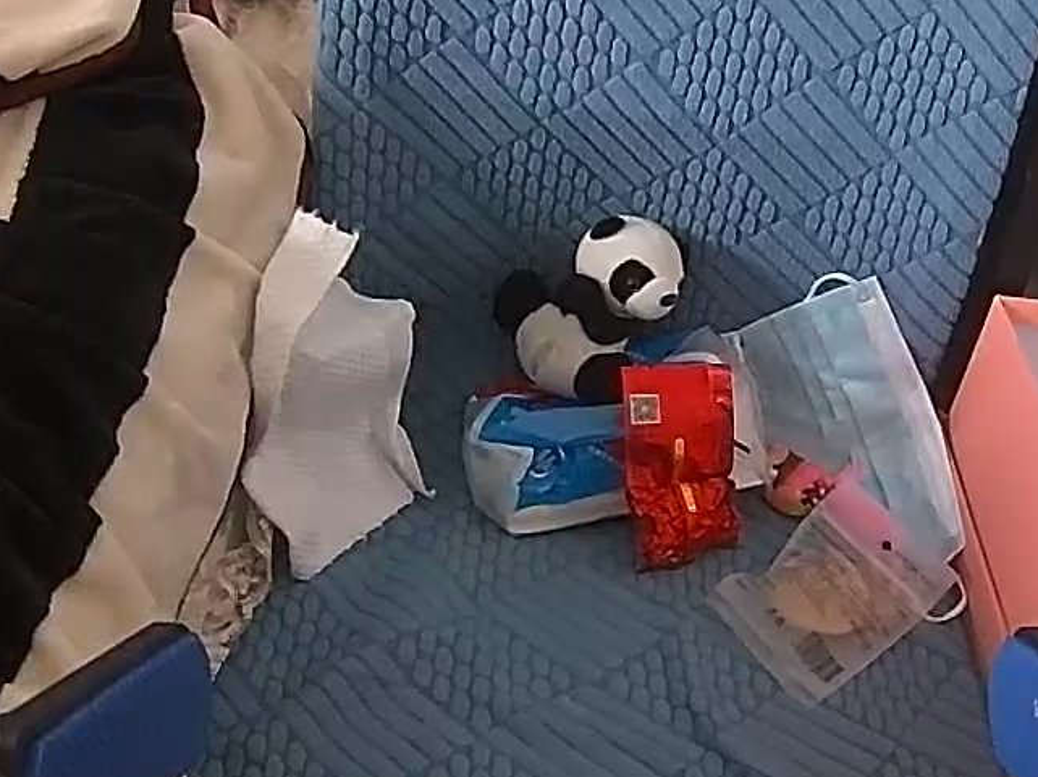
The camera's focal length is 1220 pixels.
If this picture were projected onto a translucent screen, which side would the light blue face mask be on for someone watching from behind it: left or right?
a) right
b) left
b

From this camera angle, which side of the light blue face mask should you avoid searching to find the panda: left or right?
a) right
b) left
a

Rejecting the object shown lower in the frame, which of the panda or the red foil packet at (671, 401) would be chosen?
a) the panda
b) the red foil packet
a

